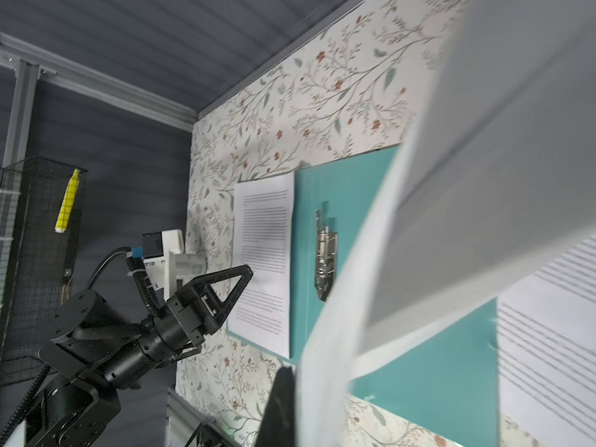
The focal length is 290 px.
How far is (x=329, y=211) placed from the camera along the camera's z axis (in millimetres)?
444

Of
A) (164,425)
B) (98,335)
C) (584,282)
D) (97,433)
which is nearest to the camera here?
(584,282)

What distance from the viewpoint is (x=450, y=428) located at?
0.300 metres

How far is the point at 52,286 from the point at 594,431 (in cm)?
86.3

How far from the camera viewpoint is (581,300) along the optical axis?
243 millimetres

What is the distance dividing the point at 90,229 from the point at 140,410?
1.493ft

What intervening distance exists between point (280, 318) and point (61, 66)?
28.63 inches

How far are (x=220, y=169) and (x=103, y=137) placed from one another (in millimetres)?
315

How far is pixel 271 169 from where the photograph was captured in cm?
56.0

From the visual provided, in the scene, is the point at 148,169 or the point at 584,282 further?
the point at 148,169

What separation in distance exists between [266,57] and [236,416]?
2.323 ft

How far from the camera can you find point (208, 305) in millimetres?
358

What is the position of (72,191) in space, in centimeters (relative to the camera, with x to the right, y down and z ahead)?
(-43.6, -5.9, 54.6)

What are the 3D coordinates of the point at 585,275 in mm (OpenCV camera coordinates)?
(242, 41, 243)

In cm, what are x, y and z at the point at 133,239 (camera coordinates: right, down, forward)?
(-43.8, 4.0, 75.7)

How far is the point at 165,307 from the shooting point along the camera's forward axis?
36.0cm

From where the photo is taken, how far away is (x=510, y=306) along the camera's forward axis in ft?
0.908

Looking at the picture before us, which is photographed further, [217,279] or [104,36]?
[104,36]

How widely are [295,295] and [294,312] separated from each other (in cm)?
2.6

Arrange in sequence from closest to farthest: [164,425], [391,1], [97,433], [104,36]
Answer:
[97,433], [391,1], [104,36], [164,425]

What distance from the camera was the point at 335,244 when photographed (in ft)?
1.414

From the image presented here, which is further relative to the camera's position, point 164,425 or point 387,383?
point 164,425

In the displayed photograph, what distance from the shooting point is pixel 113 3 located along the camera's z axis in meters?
0.501
